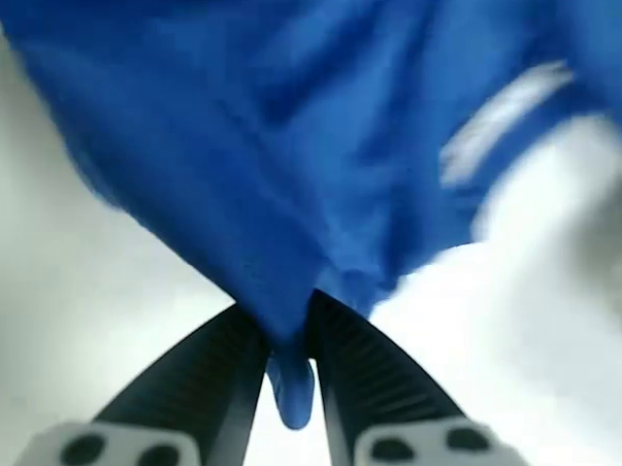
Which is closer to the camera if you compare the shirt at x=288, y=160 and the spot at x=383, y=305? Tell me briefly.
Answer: Should be the shirt at x=288, y=160.
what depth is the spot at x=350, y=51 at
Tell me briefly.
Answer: Close to 6.1 inches.
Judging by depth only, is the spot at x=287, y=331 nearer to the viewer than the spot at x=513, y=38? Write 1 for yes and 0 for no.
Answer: 1
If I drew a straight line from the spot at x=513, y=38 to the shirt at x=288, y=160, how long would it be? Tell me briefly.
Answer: Best guess: 3.6 inches.
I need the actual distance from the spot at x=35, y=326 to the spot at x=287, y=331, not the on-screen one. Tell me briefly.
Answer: Roughly 3.8 inches in a straight line.
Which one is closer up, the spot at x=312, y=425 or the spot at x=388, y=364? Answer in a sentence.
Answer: It looks like the spot at x=388, y=364 is nearer.
